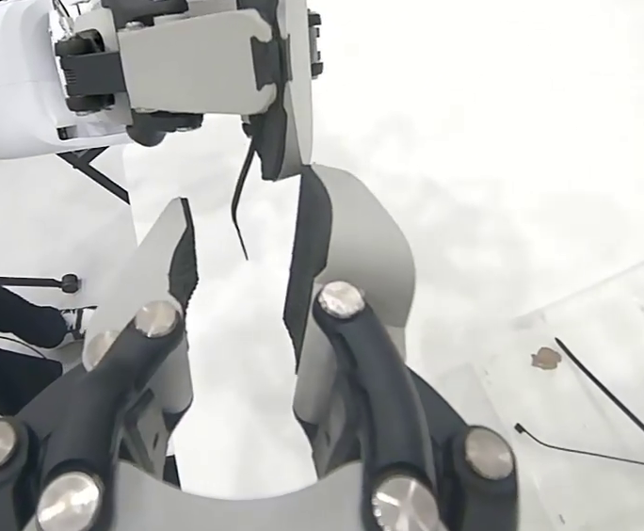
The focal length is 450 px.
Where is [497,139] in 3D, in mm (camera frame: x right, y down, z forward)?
(121, -85, 318)

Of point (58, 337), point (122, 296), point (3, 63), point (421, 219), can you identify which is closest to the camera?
point (122, 296)

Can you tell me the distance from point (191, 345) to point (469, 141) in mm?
254

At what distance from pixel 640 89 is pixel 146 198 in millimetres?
409

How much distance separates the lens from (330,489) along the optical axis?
7.1 centimetres

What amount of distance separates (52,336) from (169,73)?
1112mm

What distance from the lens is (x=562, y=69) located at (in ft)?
1.030

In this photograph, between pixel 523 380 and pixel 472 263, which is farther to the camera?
pixel 472 263

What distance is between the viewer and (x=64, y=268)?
127.8 centimetres

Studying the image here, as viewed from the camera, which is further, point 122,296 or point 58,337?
point 58,337

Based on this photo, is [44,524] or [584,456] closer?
[44,524]

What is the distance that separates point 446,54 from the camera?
0.355m

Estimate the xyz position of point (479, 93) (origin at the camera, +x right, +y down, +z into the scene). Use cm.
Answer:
(11.7, -12.4, 33.3)

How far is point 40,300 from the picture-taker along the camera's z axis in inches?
48.73

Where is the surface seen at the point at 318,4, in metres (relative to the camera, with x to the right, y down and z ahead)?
(0.001, -0.265, 0.434)

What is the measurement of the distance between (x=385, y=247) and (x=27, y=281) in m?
1.332

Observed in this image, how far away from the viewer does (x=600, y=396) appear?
25.6cm

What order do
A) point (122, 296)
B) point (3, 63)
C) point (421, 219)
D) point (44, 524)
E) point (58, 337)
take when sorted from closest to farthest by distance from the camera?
point (44, 524) → point (122, 296) → point (3, 63) → point (421, 219) → point (58, 337)

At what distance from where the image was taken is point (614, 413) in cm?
25.2

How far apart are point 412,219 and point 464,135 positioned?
0.073 meters

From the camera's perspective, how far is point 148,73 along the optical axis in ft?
0.370

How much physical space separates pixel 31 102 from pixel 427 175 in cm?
26.7

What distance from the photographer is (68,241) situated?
1.314 m
